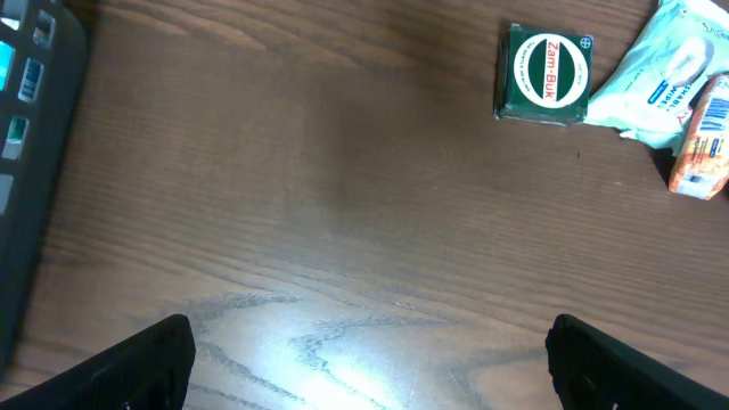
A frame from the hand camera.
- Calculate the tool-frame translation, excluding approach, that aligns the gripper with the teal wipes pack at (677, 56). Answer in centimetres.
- 22.2 cm right / 5.3 cm up.
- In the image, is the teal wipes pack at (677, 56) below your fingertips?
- No.
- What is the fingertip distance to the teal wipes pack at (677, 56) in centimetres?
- 31.2 cm.
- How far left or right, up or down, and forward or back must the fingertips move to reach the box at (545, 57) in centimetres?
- 12.7 cm right / 5.2 cm up / 21.1 cm forward.
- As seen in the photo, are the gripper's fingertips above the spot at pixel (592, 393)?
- Yes.
